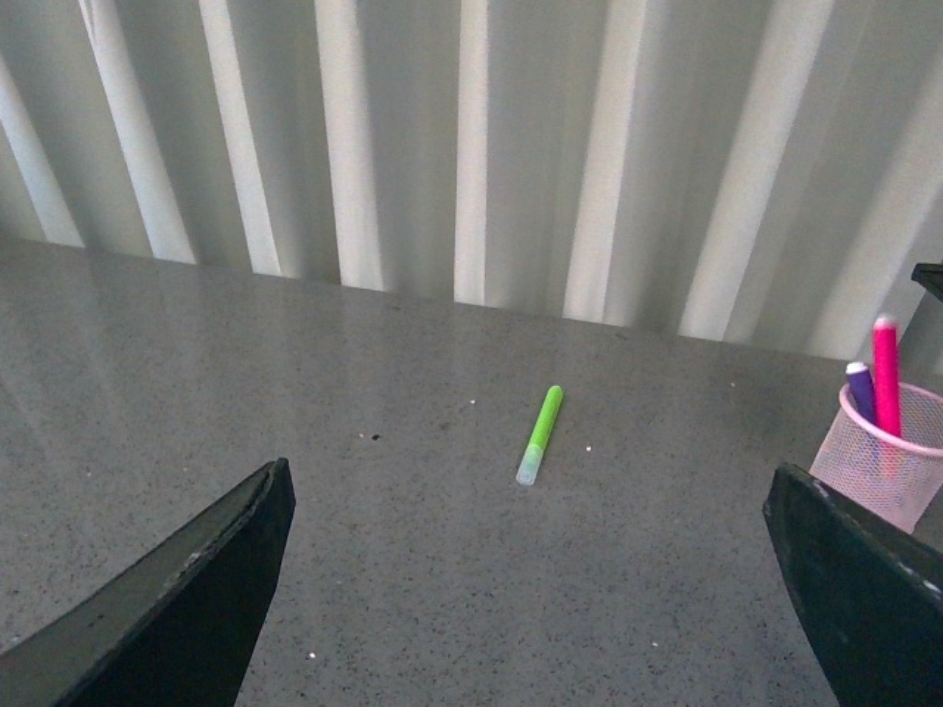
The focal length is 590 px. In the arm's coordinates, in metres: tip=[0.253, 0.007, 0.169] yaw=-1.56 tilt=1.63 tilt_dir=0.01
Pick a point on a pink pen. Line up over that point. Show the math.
Pink pen: pixel (886, 327)
Spot straight below the gripper: below the picture
Offset right in the picture ≈ 0.277 m
Offset up in the picture ≈ 0.283 m
Picture right, in the arm's axes = (cos(yaw), sin(yaw)) = (cos(-1.56), sin(-1.56)) = (0.011, -1.000)
Picture up, in the arm's axes = (-sin(yaw), cos(yaw)) = (1.000, 0.011)
Move = offset right × picture right + offset up × picture up = 0.277 × (0.011, -1.000) + 0.283 × (1.000, 0.011) = (0.286, -0.274) m
Goal = tip + move = (0.253, 0.007) + (0.286, -0.274) = (0.539, -0.267) m
Length of the move = √(0.286² + (-0.274)²) = 0.396 m
Lined up already (within 0.02 m)? 0.396 ≥ 0.02, so no
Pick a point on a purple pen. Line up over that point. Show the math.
Purple pen: pixel (859, 376)
Spot straight below the gripper: below the picture
Offset right in the picture ≈ 0.288 m
Offset up in the picture ≈ 0.305 m
Picture right, in the arm's axes = (cos(yaw), sin(yaw)) = (cos(-1.56), sin(-1.56)) = (0.011, -1.000)
Picture up, in the arm's axes = (-sin(yaw), cos(yaw)) = (1.000, 0.011)
Move = offset right × picture right + offset up × picture up = 0.288 × (0.011, -1.000) + 0.305 × (1.000, 0.011) = (0.308, -0.285) m
Goal = tip + move = (0.253, 0.007) + (0.308, -0.285) = (0.561, -0.278) m
Length of the move = √(0.308² + (-0.285)²) = 0.420 m
Lined up already (within 0.02 m)? 0.420 ≥ 0.02, so no
